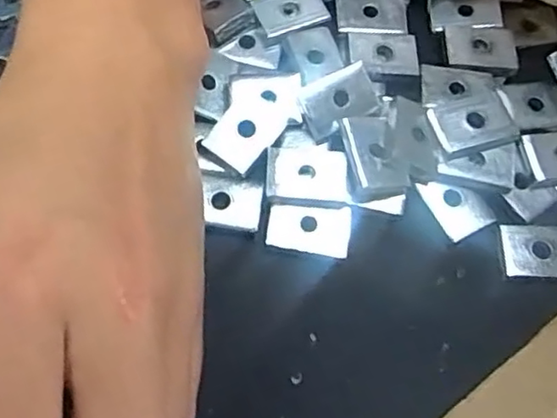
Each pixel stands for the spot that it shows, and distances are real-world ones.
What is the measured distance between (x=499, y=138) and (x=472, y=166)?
0.046 feet

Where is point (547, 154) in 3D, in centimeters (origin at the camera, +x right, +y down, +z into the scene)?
(9.8, -2.0, 23.4)

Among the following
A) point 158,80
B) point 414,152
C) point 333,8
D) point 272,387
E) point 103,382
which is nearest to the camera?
point 103,382

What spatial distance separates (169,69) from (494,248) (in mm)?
127

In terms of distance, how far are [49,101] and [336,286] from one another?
111mm

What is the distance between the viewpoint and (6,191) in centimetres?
14.3

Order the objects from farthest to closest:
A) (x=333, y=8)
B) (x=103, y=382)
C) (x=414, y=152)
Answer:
1. (x=333, y=8)
2. (x=414, y=152)
3. (x=103, y=382)

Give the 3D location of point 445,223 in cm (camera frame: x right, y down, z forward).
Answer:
(5.9, 0.5, 22.9)

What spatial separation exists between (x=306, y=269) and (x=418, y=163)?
54 mm

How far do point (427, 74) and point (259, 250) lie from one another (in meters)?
0.09

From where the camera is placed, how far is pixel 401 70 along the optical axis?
0.24 meters

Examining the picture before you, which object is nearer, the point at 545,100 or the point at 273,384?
the point at 273,384

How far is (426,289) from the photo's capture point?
22.0 centimetres

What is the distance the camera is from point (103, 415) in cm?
13.7

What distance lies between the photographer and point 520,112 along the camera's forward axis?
0.24 m

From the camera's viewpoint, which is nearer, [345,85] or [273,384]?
[273,384]

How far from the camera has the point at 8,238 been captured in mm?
136

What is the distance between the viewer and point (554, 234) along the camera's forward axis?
0.742 feet

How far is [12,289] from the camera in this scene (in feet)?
0.43

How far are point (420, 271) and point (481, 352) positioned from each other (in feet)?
0.11

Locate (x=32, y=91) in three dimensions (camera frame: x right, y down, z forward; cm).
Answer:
(-6.5, -3.1, 16.8)

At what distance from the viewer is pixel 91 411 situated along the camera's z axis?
0.14 meters

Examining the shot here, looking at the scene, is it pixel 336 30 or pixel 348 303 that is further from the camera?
pixel 336 30
